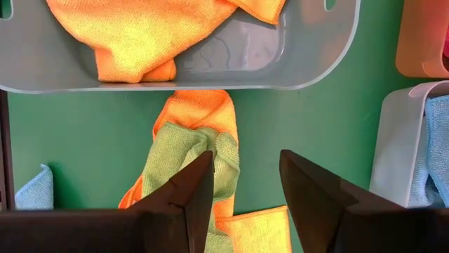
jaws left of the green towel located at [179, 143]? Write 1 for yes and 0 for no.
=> 0
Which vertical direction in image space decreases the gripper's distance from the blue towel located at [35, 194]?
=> down
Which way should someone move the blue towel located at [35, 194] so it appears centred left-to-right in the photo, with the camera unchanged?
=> right
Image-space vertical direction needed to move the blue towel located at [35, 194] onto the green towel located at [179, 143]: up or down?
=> up
